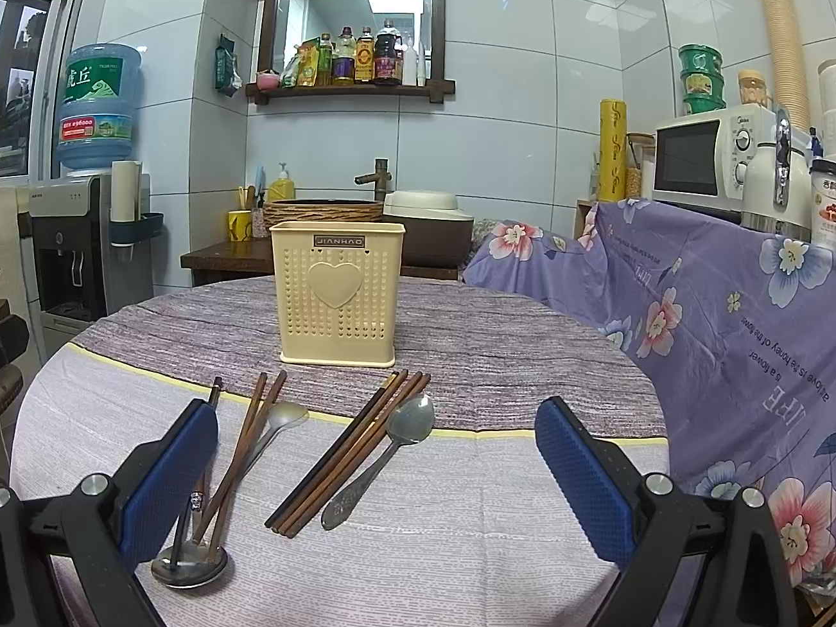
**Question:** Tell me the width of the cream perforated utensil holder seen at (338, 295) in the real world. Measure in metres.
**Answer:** Just about 0.13 m.

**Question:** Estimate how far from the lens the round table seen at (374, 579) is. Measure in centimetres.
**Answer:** Maybe 17 cm.

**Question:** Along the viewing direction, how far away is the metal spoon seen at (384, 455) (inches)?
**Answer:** 11 in or so.

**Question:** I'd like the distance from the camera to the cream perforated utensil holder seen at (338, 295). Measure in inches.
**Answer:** Roughly 16 in from the viewpoint.

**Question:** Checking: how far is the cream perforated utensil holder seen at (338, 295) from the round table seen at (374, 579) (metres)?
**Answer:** 0.29 m or so.

